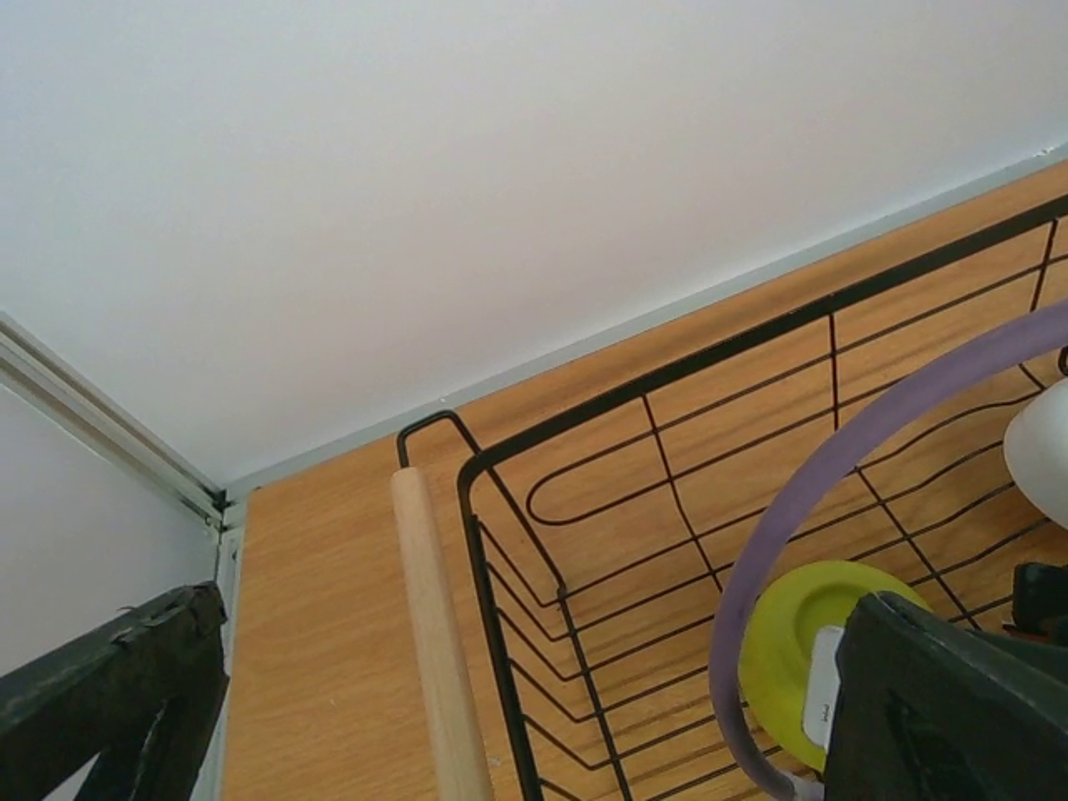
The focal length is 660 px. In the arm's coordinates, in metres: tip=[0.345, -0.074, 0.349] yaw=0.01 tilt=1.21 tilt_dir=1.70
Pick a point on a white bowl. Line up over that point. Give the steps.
White bowl: at (1037, 438)
Spot straight below the gripper: below the picture
Gap right in the picture ≈ 0.210 m
Gap up in the picture ≈ 0.191 m
Picture right, in the arm's axes = (cos(yaw), sin(yaw)) = (cos(0.01), sin(0.01)) = (1.000, 0.010)
Picture up, in the arm's axes = (-sin(yaw), cos(yaw)) = (-0.010, 1.000)
Move = gap right × picture right + gap up × picture up = 0.210 × (1.000, 0.010) + 0.191 × (-0.010, 1.000) = (0.208, 0.193) m
Target = tip + move = (0.345, -0.074) + (0.208, 0.193) = (0.553, 0.119) m
Distance to move = √(0.208² + 0.193²) = 0.284 m
Lined up already (within 0.02 m)? 0.284 ≥ 0.02, so no
